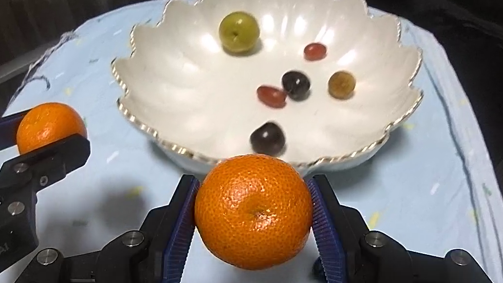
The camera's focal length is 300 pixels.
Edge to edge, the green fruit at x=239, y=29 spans 4.6 cm.
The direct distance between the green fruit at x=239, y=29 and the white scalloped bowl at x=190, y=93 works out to 9.0 cm.
